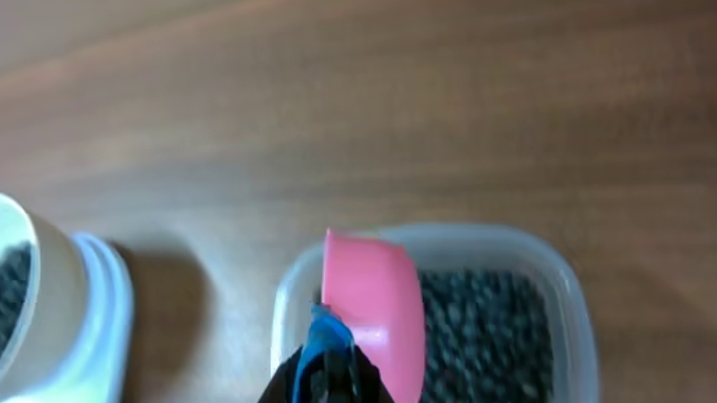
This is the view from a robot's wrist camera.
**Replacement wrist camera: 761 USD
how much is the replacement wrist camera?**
761 USD

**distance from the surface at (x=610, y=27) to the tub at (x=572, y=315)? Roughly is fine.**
~226 millimetres

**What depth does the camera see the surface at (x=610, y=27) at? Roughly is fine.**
Maybe 332 millimetres.

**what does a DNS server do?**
It translates domain names into IP addresses.

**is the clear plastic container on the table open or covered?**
It's open, with no lid on it.

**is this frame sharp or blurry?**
It's blurry, with soft edges throughout.

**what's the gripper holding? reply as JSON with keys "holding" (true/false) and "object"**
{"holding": true, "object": "pink scoop"}

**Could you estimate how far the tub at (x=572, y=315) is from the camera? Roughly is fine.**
Somewhere near 212 millimetres.

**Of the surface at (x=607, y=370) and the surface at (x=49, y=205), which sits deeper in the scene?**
The surface at (x=49, y=205) is the more distant one.

